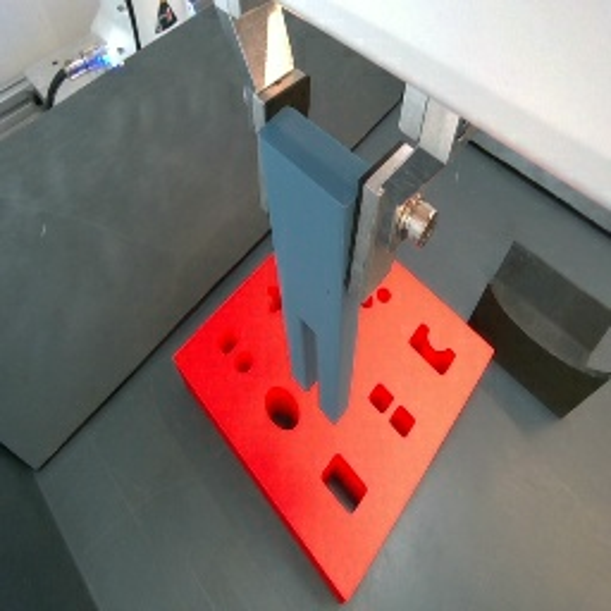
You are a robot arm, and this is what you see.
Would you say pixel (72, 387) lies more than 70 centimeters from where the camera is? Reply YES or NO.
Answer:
NO
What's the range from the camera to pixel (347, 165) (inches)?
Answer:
The camera is 4.8 inches from pixel (347, 165).
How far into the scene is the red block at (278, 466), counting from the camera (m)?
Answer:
About 0.324 meters.
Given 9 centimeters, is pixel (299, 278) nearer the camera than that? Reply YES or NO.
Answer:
NO
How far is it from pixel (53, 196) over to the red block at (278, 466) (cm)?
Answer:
Approximately 29.0 centimeters.
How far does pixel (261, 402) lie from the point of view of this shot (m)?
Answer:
Approximately 0.349 meters.
